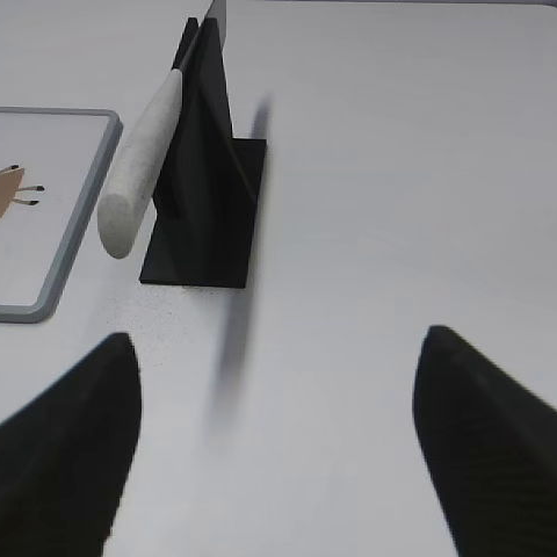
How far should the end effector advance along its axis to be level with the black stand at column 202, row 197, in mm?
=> 275
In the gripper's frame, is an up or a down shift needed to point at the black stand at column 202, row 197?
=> down
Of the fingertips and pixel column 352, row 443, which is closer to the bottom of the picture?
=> pixel column 352, row 443
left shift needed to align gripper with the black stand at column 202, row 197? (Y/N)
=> Y
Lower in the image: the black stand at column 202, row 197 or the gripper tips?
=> the gripper tips
